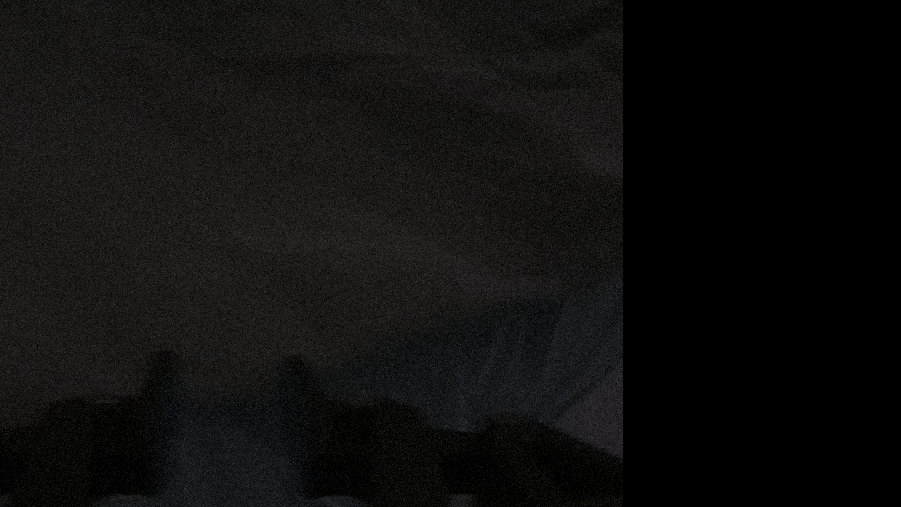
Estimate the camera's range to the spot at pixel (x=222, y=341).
0.236 metres.
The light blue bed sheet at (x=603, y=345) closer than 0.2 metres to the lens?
No.
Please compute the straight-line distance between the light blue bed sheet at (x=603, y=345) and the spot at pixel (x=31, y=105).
0.353 metres.
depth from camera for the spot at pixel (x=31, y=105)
0.220 metres.
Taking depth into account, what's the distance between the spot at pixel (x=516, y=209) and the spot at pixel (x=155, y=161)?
0.191 metres.
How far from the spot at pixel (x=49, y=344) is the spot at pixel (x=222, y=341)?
0.062 metres.
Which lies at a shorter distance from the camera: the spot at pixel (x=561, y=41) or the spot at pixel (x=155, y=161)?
The spot at pixel (x=155, y=161).
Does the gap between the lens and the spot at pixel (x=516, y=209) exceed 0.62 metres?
No.
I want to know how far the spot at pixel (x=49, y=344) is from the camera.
0.206 metres.
